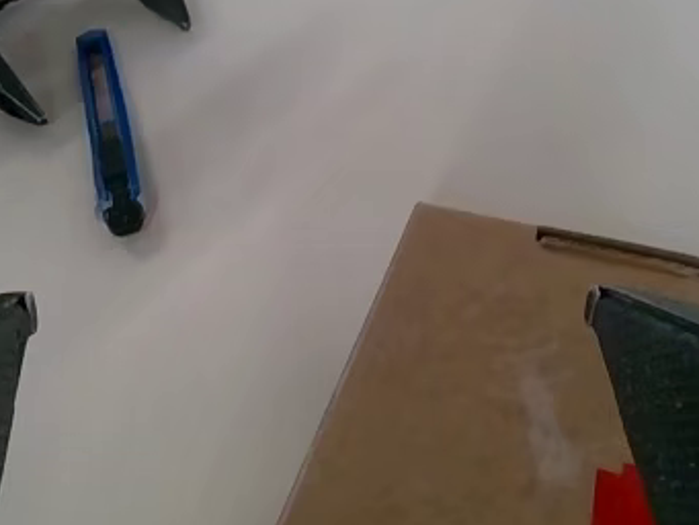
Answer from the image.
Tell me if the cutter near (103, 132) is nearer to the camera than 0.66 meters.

yep

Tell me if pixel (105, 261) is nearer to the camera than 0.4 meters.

yep

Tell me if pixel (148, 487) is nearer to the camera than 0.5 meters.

yep

